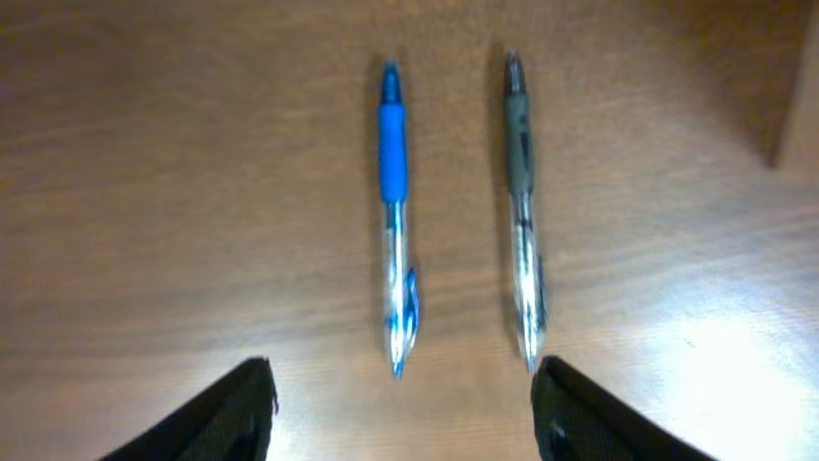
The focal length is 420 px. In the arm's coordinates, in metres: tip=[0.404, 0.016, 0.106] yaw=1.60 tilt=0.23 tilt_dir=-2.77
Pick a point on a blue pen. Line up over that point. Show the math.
Blue pen: at (402, 309)
Going straight down, the gripper lands at: (425, 249)
Offset right in the image ≈ -0.010 m
Offset up in the image ≈ -0.028 m
Image right, in the arm's axes = (cos(yaw), sin(yaw)) = (cos(1.60), sin(1.60)) = (-0.029, 1.000)
Image up, in the arm's axes = (-sin(yaw), cos(yaw)) = (-1.000, -0.029)
Move = offset right * image right + offset up * image up = -0.010 * (-0.029, 1.000) + (-0.028) * (-1.000, -0.029) = (0.028, -0.009) m
New position = tip + move = (0.404, 0.016) + (0.028, -0.009) = (0.432, 0.007) m
Distance to move = sqrt(0.028^2 + (-0.009)^2) = 0.029 m
Already lined up (within 0.02 m)? 0.029 >= 0.02, so no
